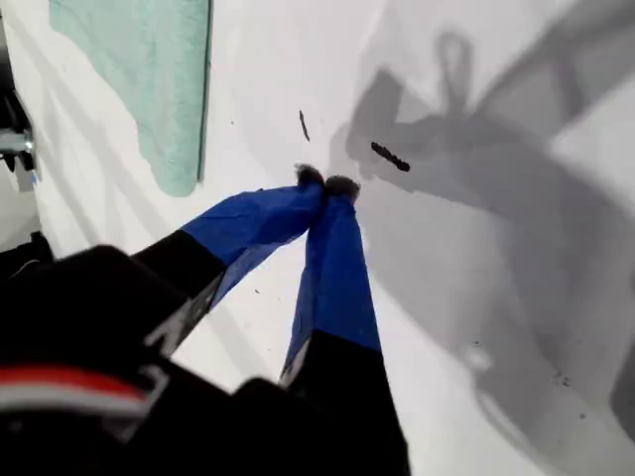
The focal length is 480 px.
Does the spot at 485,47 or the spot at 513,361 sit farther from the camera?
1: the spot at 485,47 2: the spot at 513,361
2: the spot at 513,361
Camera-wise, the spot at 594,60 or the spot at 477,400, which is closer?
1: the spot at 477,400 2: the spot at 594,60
2: the spot at 594,60
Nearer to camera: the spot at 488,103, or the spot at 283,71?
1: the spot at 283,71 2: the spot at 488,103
2: the spot at 488,103
